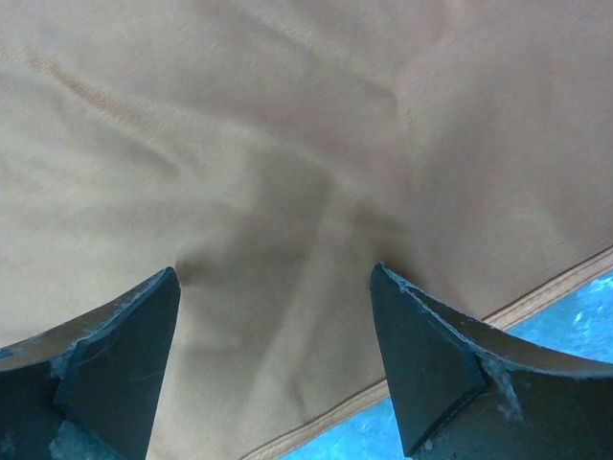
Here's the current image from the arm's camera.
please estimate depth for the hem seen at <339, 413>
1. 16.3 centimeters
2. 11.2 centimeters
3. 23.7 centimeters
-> 1
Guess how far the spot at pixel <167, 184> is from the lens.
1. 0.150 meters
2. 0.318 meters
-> 1
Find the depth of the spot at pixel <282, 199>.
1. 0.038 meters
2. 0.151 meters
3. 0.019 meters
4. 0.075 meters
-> 2
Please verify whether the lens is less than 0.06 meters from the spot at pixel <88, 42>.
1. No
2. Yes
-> 1
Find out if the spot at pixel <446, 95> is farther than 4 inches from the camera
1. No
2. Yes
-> 2
